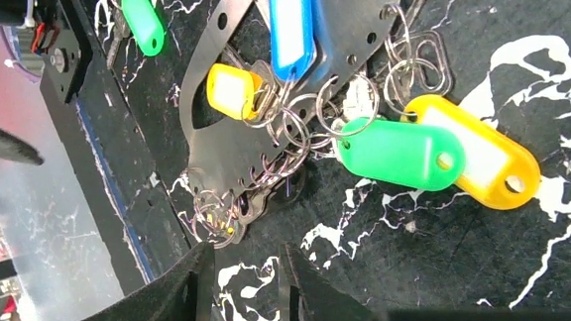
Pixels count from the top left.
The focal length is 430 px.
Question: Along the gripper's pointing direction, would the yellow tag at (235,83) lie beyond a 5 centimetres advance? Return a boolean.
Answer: true

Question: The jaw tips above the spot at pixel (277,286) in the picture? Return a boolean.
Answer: True.

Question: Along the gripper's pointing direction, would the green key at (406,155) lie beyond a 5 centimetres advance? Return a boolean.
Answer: false

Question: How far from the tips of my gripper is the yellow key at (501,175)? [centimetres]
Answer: Estimated at 8.6 centimetres.

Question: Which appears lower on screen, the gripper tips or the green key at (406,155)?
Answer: The gripper tips are lower in the picture.

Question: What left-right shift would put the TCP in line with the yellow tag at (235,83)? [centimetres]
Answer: Maybe 0.5 centimetres to the left.

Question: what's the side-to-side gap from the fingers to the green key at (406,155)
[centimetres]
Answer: It comes to 5.6 centimetres to the right.

